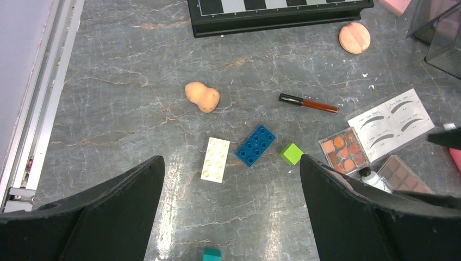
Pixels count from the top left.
How far are the fingers' ends from the blue brick at [256, 144] (cm)? Digits only.
22.5

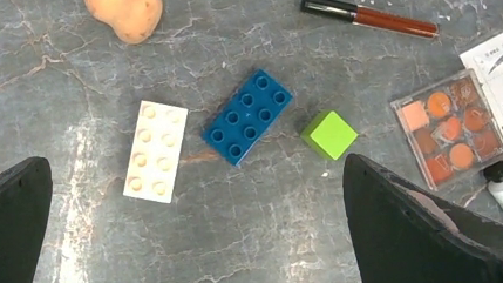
How far are the fingers' ends from the blue brick at [250, 113] (cm)? Digits only.
20.6

